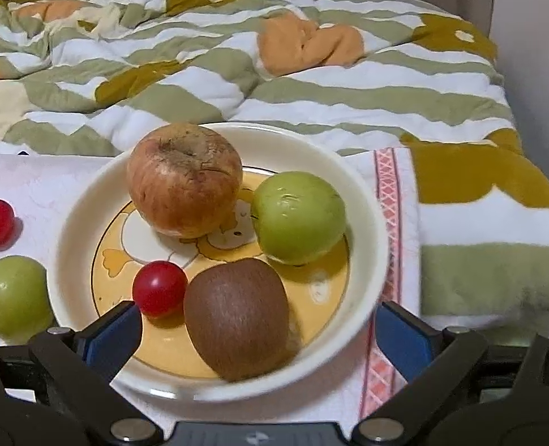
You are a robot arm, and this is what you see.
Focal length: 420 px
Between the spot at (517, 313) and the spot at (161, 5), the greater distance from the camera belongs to the spot at (161, 5).
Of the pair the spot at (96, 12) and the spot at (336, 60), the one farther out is the spot at (96, 12).
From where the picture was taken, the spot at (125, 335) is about 4.6 inches away.
